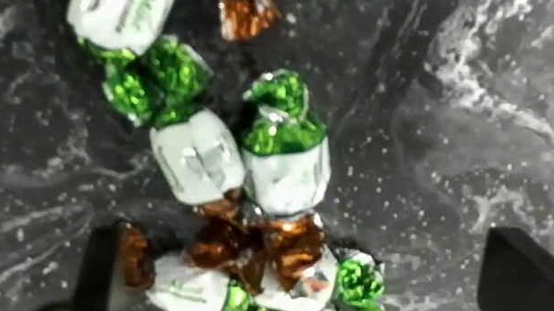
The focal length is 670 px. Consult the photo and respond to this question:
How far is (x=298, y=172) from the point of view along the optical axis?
156 millimetres

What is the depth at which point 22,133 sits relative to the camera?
15.8 centimetres

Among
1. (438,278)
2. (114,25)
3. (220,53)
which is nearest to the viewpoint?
(114,25)

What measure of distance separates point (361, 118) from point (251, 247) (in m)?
0.042

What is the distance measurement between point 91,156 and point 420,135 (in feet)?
0.273

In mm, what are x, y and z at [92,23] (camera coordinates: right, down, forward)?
(-37, -27, 132)

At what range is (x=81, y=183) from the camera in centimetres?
16.7

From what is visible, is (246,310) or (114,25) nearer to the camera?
(114,25)

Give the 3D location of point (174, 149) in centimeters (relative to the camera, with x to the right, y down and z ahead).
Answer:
(-2.3, -0.1, 14.8)

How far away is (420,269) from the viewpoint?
0.652ft

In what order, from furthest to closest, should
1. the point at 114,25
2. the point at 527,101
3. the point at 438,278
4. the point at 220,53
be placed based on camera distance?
the point at 438,278, the point at 527,101, the point at 220,53, the point at 114,25

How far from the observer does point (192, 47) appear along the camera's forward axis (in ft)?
0.498

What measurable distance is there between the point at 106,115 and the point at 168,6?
3.6 centimetres

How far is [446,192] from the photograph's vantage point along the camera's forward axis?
18.6cm

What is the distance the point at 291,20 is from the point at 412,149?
4.8cm

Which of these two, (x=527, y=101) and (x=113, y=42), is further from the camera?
(x=527, y=101)

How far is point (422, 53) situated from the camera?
16.4 centimetres

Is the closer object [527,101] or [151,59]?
[151,59]

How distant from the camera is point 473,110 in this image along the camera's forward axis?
0.569 feet

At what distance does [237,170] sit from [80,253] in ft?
0.190

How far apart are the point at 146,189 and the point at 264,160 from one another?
0.036 metres

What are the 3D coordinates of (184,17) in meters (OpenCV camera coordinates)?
(-0.021, -0.031, 0.148)

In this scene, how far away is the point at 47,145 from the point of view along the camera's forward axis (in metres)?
0.160
